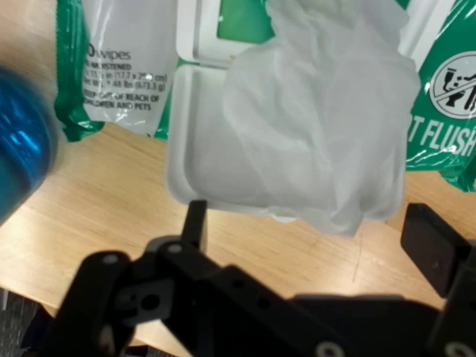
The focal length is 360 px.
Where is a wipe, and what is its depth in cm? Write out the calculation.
Pixel: (320, 92)
Opposite edges: (223, 117), (410, 117)
Apparent span = 410 − 223 = 187 px
True span ≈ 7.4 cm
Distance = focal length × true span / apparent span = 360 × 7.4 / 187 = 14.2 cm
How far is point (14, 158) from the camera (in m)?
0.188
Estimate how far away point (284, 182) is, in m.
0.156
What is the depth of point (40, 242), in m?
0.265
